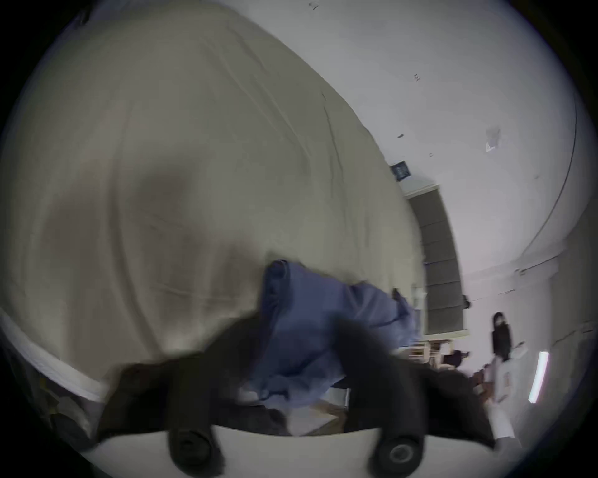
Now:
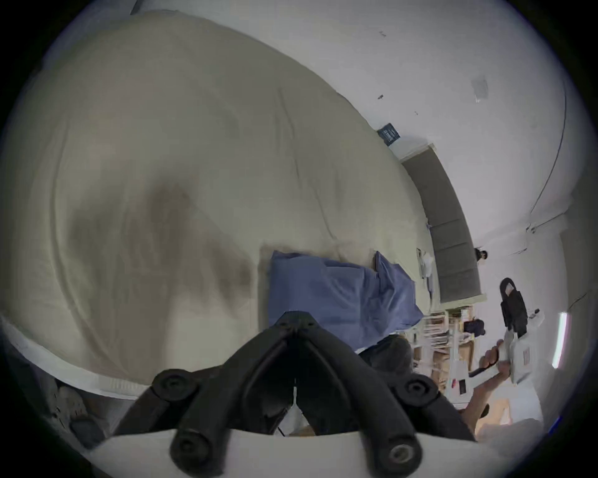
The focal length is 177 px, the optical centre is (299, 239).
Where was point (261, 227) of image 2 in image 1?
[320, 261]
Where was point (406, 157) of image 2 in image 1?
[413, 195]
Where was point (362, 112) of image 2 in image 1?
[380, 147]
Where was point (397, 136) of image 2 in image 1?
[408, 174]
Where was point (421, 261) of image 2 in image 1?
[415, 294]
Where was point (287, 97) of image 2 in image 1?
[333, 132]
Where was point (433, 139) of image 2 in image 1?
[440, 182]
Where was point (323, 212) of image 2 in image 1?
[356, 249]
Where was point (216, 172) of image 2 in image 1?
[292, 207]
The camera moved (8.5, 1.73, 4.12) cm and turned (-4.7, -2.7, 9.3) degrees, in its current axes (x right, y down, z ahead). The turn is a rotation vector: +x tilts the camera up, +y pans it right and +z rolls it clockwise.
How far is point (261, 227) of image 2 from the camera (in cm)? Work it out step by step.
Match in image 1: (320, 261)
Lens distortion: small
With the camera's turn undone = (320, 261) rotated by (4.7, 2.7, -9.3) degrees = (330, 242)
Shift in x = 330 - 261 = 69 px
Pixels from centre = 330 - 299 = 31 px
Depth = (focal length * move right - pixels from centre * move ahead) / shift = (177 * 8.5 - 31 * 4.12) / 69 = (1504.5 - 127.72) / 69 = 1376.78 / 69 = 20.0 cm
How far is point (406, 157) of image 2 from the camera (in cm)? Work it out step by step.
Match in image 1: (413, 195)
Lens distortion: too large to triangulate
Depth by eye ~ 117.3 cm
